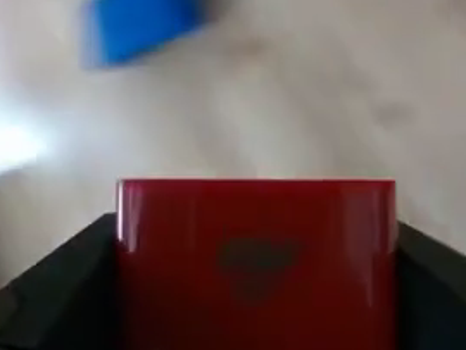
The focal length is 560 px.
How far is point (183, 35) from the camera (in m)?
0.25
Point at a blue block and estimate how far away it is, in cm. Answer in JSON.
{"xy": [142, 9], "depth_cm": 24.7}
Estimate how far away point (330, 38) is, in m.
0.21
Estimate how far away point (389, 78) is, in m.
0.19
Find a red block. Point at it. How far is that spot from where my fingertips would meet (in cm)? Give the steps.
Where the fingertips would meet: pixel (257, 250), depth ≈ 11.0 cm
Red block: pixel (254, 302), depth ≈ 8.1 cm
Forward = object depth - fingertip depth = 8.1 - 11.0 = -2.9 cm
Right of the fingertips ≈ -0.3 cm
Down from the fingertips ≈ 0.3 cm
Total distance = √(forward² + right² + down²) = √((-2.9)² + (-0.3)² + 0.3²) = 2.9 cm
